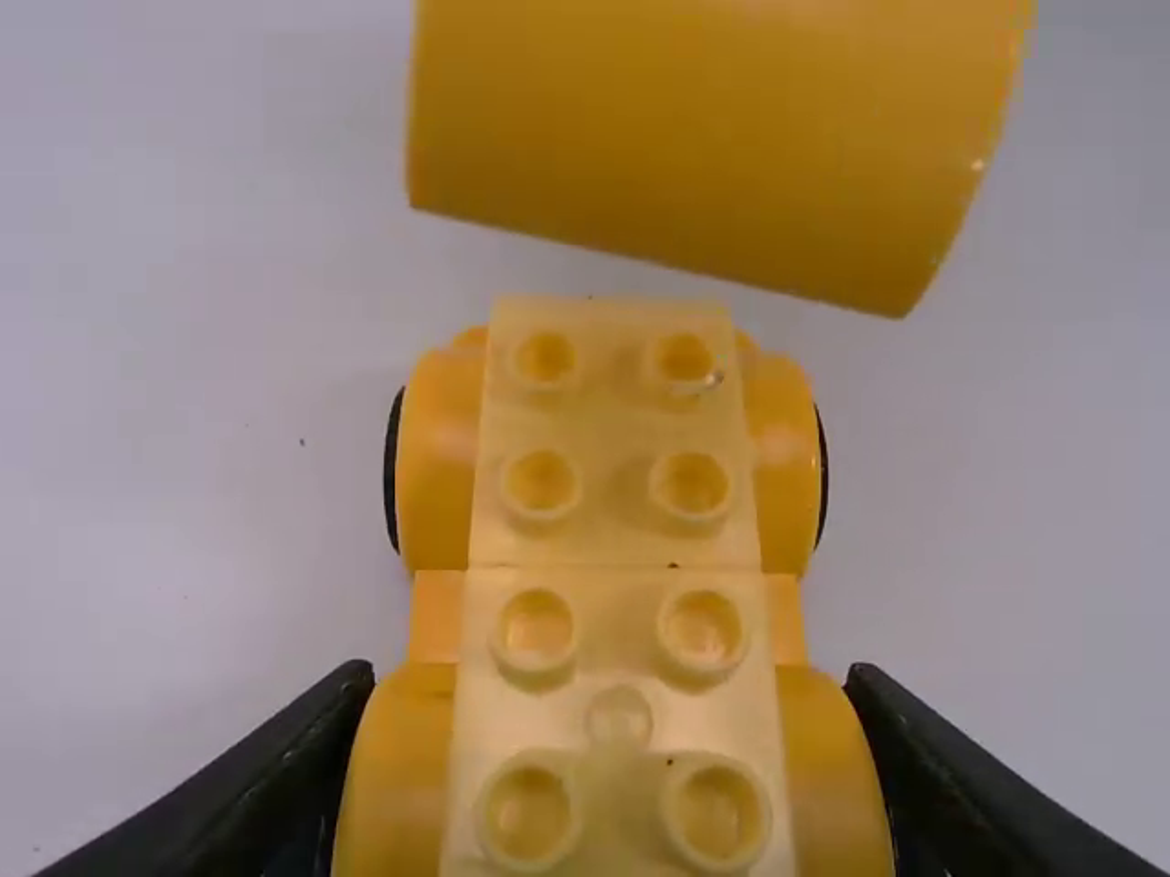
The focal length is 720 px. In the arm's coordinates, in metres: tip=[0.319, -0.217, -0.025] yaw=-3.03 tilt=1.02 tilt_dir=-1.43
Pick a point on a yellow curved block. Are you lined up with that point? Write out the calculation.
Yellow curved block: at (797, 147)
Where the gripper would land if lowered straight down: (604, 704)
Offset right in the picture ≈ 0.017 m
Offset up in the picture ≈ 0.026 m
Picture right, in the arm's axes = (cos(yaw), sin(yaw)) = (cos(-3.03), sin(-3.03)) = (-0.994, -0.111)
Picture up, in the arm's axes = (-sin(yaw), cos(yaw)) = (0.111, -0.994)
Move = offset right · picture right + offset up · picture up = 0.017 · (-0.994, -0.111) + 0.026 · (0.111, -0.994) = (-0.014, -0.028) m
Target = tip + move = (0.319, -0.217) + (-0.014, -0.028) = (0.305, -0.245) m
Length of the move = √((-0.014)² + (-0.028)²) = 0.031 m
Lined up (within 0.02 m)? 0.031 ≥ 0.02, so no
